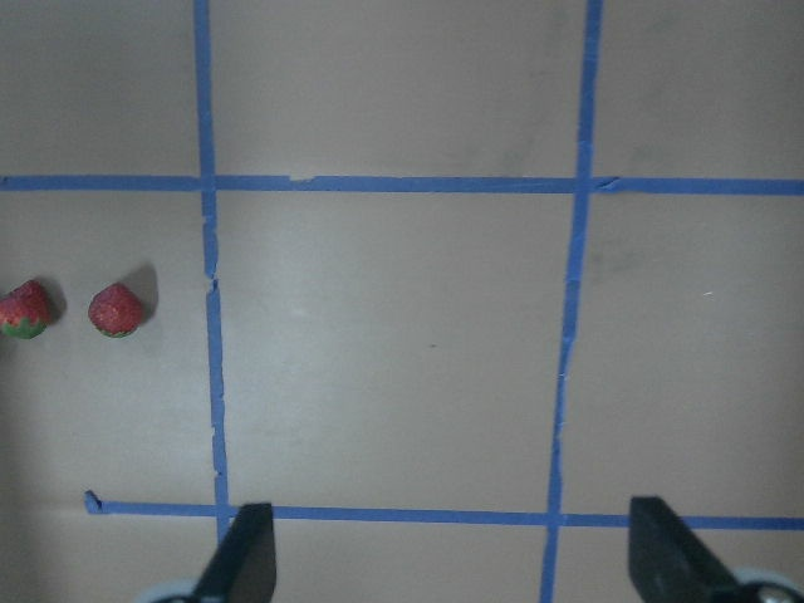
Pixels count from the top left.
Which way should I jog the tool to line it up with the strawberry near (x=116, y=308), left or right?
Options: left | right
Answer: left
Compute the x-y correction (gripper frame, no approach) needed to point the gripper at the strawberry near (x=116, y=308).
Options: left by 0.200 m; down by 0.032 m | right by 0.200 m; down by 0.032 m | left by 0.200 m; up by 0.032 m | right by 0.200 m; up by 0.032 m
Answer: left by 0.200 m; up by 0.032 m
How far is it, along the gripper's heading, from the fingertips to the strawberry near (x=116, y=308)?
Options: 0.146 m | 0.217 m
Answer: 0.217 m
